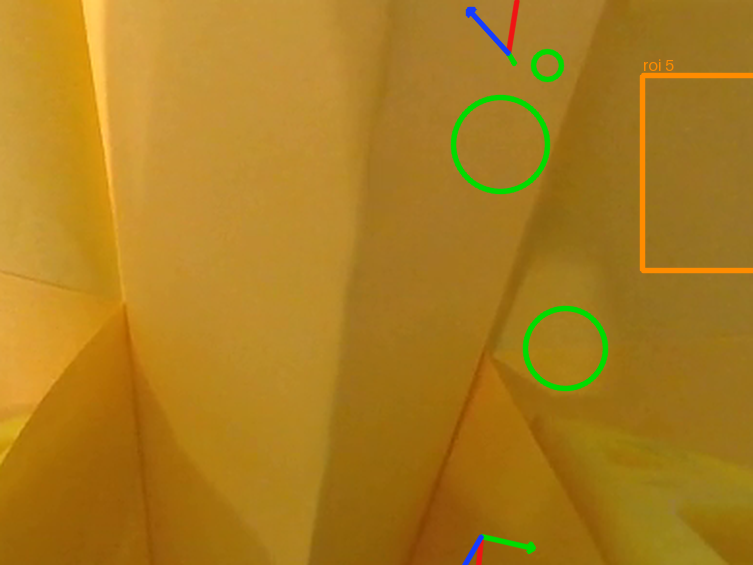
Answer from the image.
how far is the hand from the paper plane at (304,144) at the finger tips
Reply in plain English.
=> roughly 0.042 m
